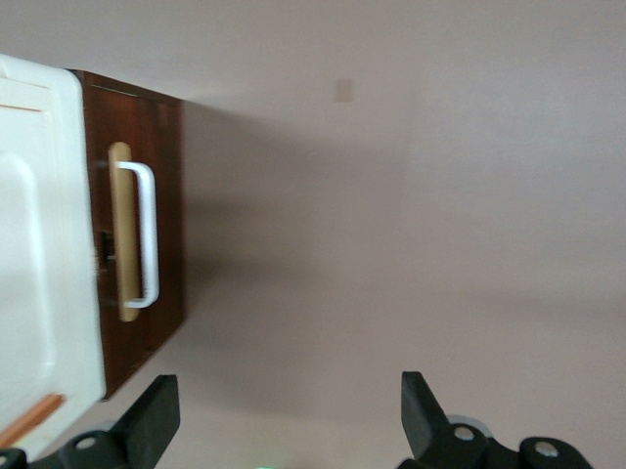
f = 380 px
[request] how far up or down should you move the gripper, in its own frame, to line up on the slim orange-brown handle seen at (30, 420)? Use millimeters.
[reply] 128 mm down
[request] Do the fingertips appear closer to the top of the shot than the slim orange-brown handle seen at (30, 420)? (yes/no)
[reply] yes
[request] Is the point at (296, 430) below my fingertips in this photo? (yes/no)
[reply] yes
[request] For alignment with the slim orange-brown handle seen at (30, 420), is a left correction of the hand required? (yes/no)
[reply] yes
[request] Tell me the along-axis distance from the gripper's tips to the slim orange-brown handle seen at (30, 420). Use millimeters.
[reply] 144 mm
